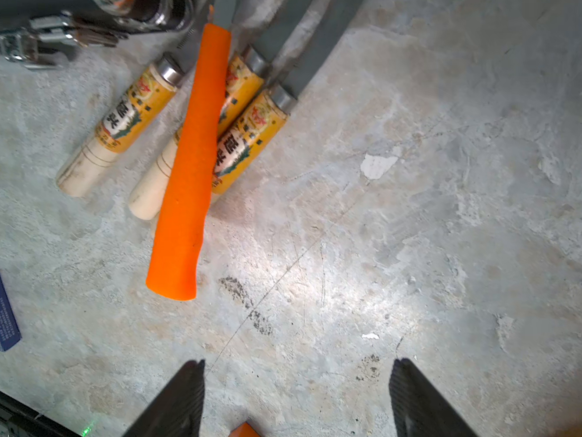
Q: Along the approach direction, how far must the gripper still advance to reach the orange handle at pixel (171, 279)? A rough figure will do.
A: approximately 7 cm
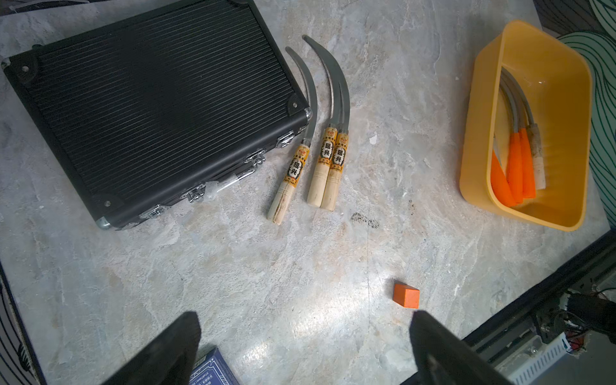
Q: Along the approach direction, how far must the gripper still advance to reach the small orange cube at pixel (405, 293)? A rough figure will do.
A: approximately 19 cm
